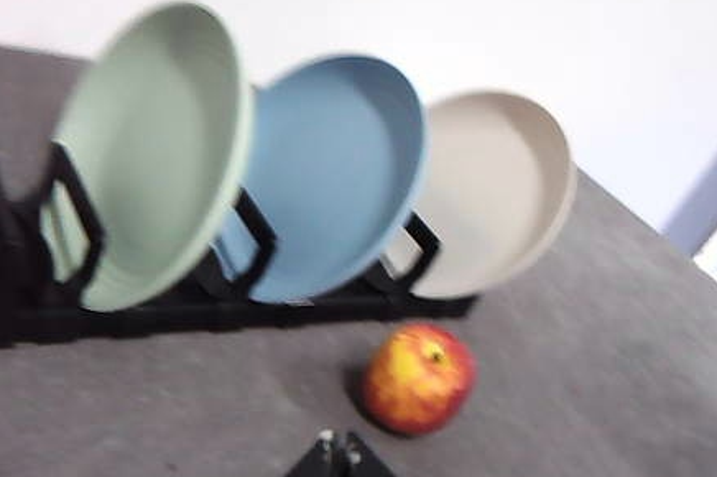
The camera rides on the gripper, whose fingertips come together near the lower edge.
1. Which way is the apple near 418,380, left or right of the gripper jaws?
right
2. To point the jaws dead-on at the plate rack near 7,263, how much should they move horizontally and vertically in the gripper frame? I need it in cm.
18.0 cm to the left, 4.9 cm down
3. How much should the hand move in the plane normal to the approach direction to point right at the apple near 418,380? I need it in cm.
5.0 cm to the right, 13.8 cm down
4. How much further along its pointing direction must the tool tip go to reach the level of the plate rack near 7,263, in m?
~0.275 m
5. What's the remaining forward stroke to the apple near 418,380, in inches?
~12.3 in
